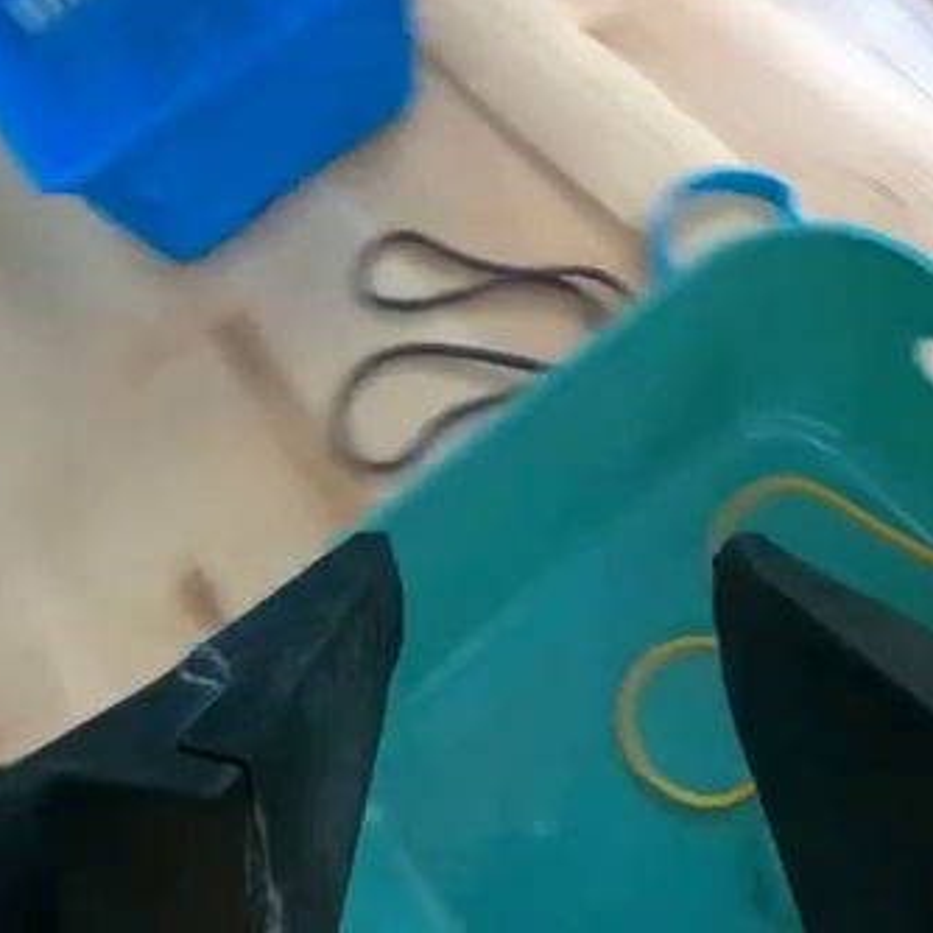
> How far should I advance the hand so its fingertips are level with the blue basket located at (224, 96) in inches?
Around 5.4 inches
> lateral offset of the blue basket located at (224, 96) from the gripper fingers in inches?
2.9 inches left
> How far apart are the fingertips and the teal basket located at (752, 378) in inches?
Around 3.8 inches
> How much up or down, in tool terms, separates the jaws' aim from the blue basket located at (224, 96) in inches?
2.1 inches up
